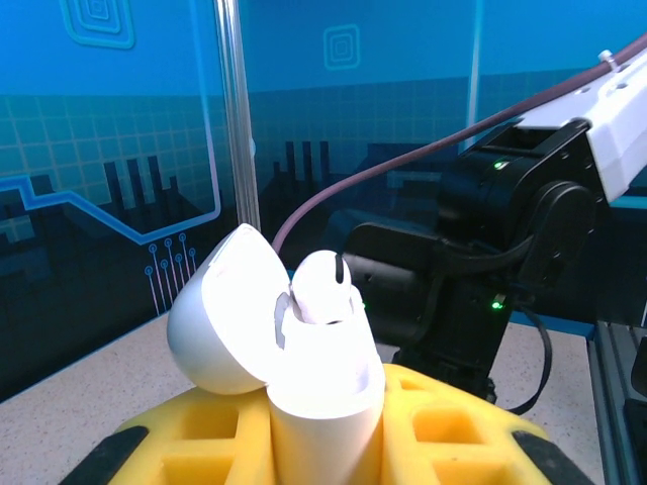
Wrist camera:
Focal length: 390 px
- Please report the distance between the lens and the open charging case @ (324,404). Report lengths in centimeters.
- ~6.5 cm
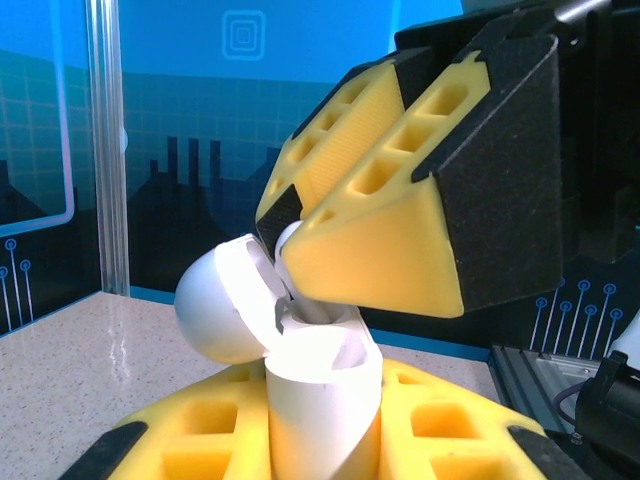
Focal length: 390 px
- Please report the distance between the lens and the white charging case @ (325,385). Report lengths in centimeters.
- ~6.1 cm
